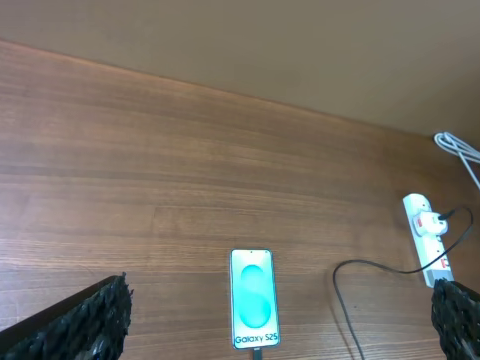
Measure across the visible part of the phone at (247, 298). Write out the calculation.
Real span ~ 6.9 cm
Edge pixels: (231, 299), (275, 297)
Span in the image = sqrt((275 - 231)**2 + (299 - 297)**2) = 44 px
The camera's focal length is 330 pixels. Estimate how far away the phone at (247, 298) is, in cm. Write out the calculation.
Depth = focal length * real span / span in the image = 330 * 6.9 / 44 = 51.8 cm
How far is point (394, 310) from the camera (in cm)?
59.4
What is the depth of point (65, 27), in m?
0.54
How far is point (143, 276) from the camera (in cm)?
45.6
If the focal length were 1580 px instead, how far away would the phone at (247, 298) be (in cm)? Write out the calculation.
Depth = focal length * real span / span in the image = 1580 * 6.9 / 44 = 247.8 cm
